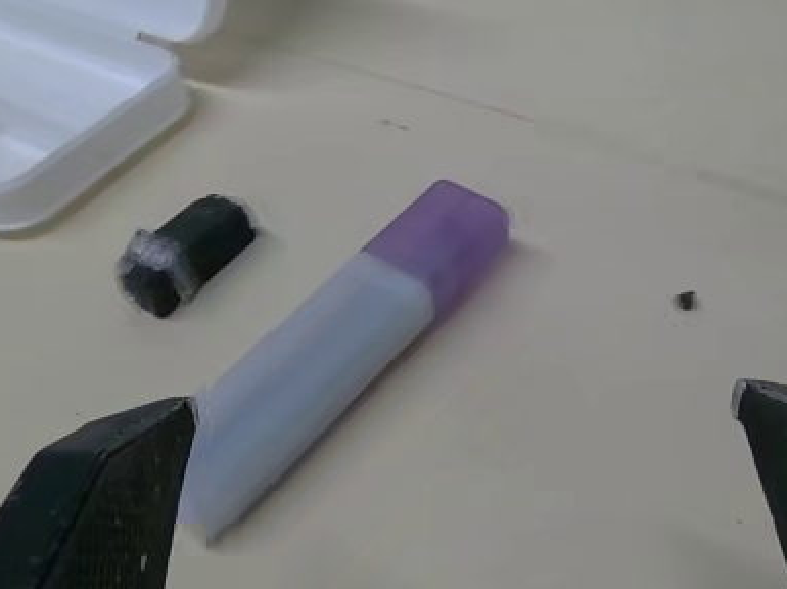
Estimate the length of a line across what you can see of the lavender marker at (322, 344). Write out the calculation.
True span ≈ 2.6 cm
Edge pixels: (293, 314), (365, 387)
Apparent span = √((365 - 293)² + (387 - 314)²) = 103 px
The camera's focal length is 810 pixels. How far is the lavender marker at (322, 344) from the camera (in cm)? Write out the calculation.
Depth = focal length · true span / apparent span = 810 · 2.6 / 103 = 20.4 cm
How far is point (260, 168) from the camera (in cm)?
25.9
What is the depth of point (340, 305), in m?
0.200
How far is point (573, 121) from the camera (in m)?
0.266
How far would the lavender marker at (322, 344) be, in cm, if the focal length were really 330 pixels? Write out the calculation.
Depth = focal length · true span / apparent span = 330 · 2.6 / 103 = 8.3 cm
